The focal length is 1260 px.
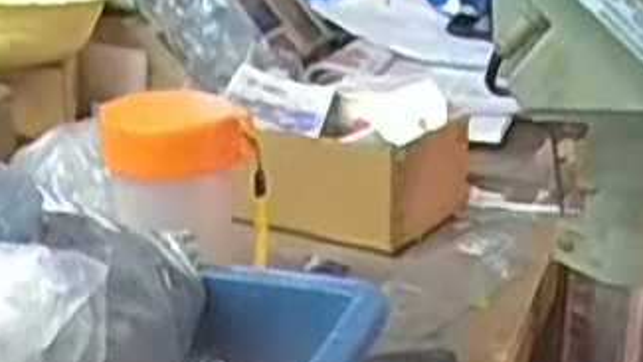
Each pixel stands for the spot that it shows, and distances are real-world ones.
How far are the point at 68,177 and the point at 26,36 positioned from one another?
228 mm

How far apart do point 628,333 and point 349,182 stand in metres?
0.198

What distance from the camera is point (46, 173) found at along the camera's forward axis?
0.798 m

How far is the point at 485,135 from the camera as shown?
109.9cm

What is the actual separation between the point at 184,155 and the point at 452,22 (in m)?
0.816

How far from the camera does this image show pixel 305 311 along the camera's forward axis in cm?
56.9

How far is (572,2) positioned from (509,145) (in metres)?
0.457

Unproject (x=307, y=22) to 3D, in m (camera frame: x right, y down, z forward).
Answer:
(-0.015, -0.173, 1.382)

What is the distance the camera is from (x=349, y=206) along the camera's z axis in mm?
808

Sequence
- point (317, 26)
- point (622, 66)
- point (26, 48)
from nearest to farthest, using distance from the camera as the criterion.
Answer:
point (622, 66) → point (26, 48) → point (317, 26)

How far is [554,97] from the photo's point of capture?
669 millimetres

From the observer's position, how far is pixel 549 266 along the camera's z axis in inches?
31.44

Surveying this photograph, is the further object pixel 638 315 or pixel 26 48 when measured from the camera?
pixel 26 48

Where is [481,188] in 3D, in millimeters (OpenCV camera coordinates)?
(117, 6, 917)

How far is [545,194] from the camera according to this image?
2.966 ft

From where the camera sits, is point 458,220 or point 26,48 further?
point 26,48

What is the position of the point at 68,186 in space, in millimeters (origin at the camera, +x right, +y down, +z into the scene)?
(-156, 4, 780)

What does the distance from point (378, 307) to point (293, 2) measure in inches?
34.96

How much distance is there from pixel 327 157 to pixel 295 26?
540 millimetres

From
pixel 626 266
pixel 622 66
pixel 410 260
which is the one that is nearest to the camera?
pixel 622 66

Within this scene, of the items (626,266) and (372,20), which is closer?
(626,266)

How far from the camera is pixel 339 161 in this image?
80.3cm

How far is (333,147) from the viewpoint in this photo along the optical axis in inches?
31.59
